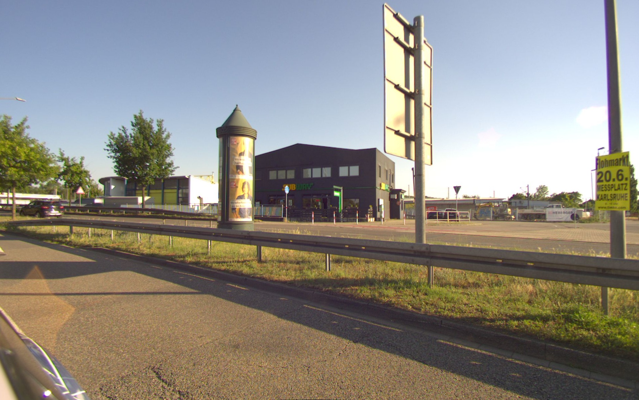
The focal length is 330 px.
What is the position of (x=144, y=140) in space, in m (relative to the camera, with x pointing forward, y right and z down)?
(32.37, -16.58, -5.57)

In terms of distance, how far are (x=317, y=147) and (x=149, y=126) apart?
17035 millimetres

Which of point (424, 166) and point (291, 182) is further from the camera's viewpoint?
point (291, 182)

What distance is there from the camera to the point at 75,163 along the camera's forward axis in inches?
1527

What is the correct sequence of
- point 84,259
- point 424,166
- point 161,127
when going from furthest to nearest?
point 161,127 → point 84,259 → point 424,166

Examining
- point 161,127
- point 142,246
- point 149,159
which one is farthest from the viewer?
point 161,127

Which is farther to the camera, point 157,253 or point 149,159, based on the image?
point 149,159

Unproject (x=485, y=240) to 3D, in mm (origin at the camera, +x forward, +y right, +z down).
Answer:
(14249, 7330, 1735)

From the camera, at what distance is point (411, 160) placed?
7673 mm

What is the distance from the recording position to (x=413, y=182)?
24.6ft

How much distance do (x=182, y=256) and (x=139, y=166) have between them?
89.2 feet

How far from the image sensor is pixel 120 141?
106 feet

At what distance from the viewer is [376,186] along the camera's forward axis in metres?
34.0

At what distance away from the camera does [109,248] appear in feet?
34.3

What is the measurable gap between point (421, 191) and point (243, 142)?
28.0 ft

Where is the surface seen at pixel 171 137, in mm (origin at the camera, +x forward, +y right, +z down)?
(33927, -14639, -6097)

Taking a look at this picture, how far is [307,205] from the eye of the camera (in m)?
42.7

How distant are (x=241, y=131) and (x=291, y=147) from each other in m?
24.7

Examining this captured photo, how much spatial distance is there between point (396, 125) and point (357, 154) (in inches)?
1101

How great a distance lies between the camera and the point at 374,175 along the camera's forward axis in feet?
112

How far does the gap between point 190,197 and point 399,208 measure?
30.6m

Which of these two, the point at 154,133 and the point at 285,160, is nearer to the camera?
the point at 154,133

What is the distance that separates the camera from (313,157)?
121ft
